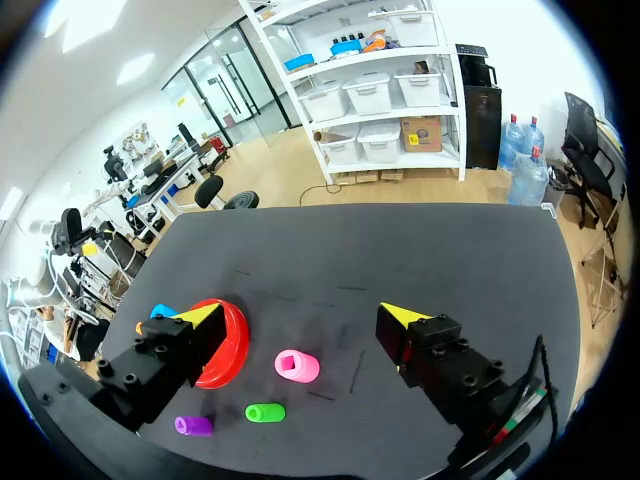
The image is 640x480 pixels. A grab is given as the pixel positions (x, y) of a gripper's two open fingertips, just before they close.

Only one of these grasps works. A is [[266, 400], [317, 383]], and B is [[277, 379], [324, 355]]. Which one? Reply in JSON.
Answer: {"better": "B", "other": "slips"}

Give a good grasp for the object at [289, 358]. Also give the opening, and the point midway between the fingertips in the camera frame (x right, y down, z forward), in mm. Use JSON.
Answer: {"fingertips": [[293, 387], [307, 347]], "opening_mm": 58, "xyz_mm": [-9, 166, 222]}

